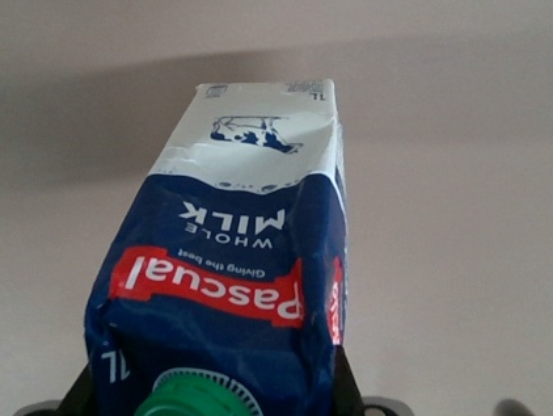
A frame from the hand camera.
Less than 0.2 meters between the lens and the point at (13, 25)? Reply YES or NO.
NO.
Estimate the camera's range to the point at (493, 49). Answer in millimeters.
369
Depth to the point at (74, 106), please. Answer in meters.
0.359
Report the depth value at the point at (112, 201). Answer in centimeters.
41.0
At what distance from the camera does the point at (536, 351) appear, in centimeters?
58.0
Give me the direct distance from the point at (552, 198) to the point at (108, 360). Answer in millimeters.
444
